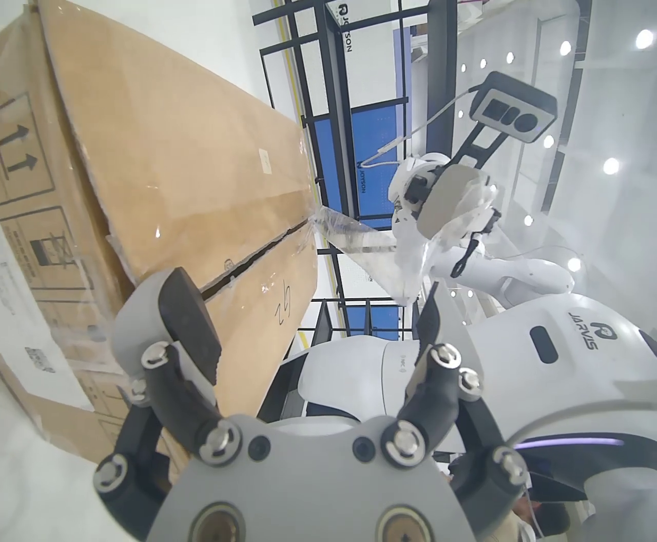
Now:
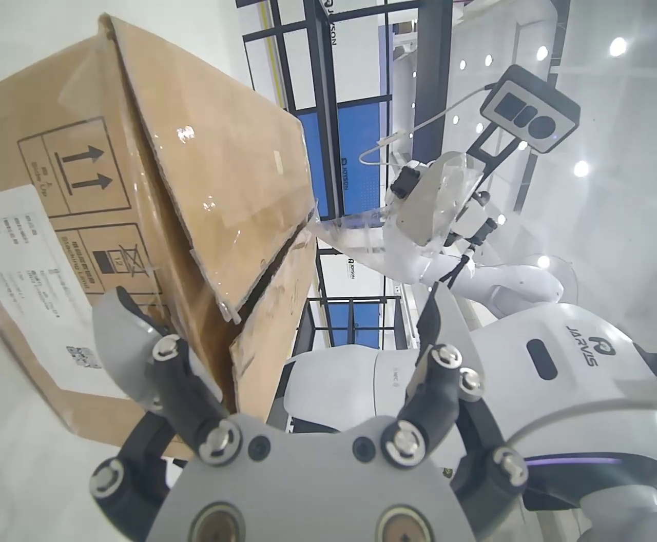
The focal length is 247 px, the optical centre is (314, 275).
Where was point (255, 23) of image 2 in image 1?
[273, 37]
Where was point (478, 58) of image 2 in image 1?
[498, 56]
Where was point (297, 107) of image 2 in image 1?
[314, 114]
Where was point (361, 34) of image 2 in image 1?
[375, 39]
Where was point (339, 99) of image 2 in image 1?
[352, 105]
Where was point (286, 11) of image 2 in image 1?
[302, 24]
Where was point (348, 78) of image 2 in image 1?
[363, 83]
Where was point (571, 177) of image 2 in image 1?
[599, 175]
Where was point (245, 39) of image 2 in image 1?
[262, 52]
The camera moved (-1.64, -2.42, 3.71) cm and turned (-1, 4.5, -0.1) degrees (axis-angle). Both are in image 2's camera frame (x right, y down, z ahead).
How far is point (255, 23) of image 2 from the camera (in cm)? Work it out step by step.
In image 1: (273, 37)
Lens distortion: too large to triangulate
Estimated depth ≈ 186.1 cm
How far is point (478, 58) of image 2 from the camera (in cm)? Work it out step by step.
In image 1: (498, 56)
Lens distortion: too large to triangulate
Estimated depth ≈ 443.1 cm
